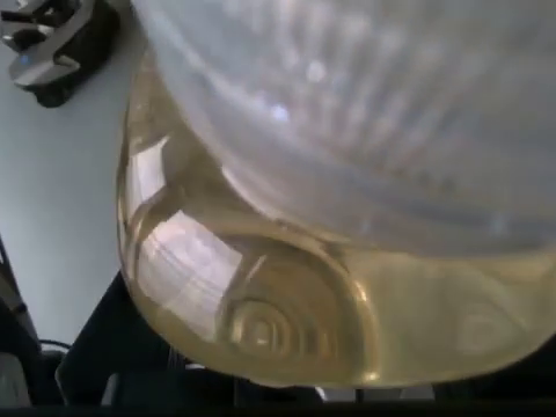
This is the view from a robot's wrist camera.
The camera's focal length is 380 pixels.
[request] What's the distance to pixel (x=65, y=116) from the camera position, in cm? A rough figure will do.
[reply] Around 171 centimeters
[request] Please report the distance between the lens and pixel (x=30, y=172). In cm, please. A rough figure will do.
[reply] Around 163 centimeters
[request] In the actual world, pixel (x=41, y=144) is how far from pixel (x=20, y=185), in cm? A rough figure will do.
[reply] Around 21 centimeters
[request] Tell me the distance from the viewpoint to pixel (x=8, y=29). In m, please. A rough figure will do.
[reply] Around 1.61 meters
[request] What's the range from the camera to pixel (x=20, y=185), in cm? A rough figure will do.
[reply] Around 162 centimeters
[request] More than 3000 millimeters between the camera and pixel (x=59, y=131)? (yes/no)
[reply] No
